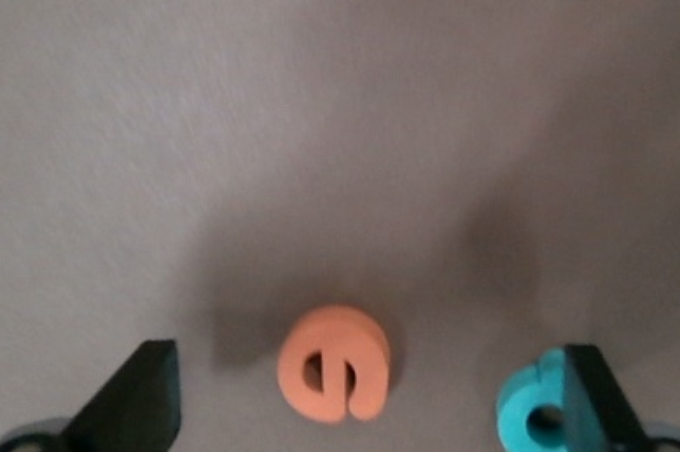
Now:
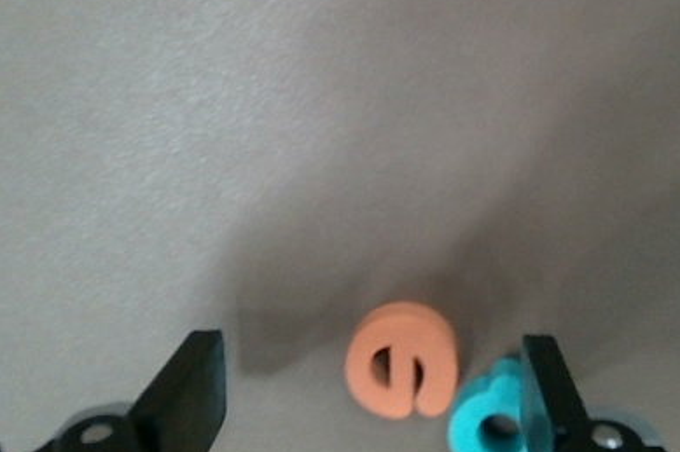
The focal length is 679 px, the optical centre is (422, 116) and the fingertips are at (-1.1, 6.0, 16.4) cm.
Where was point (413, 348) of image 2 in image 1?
[345, 353]
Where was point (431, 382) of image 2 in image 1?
[362, 387]
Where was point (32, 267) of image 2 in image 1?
out of view
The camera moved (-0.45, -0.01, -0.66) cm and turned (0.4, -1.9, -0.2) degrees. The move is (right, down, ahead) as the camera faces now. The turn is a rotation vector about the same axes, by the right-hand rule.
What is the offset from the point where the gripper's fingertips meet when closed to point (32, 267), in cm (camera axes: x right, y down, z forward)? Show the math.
Match in image 1: out of view, so can't triangulate
Estimated depth ≈ 16.4 cm
Right of the camera = (x − centre x) × depth ÷ focal length = (32 − 422) × 16.4 ÷ 679 = -9.4 cm
Down from the camera = (y − centre y) × depth ÷ focal length = (267 − 116) × 16.4 ÷ 679 = 3.6 cm
Offset = (right, down, depth) − fingertips = (-9.4, 3.6, 16.4) − (-1.1, 6.0, 16.4) = (-8.3, -2.4, 0.0) cm
If I closed now, would that point be between the fingertips? no
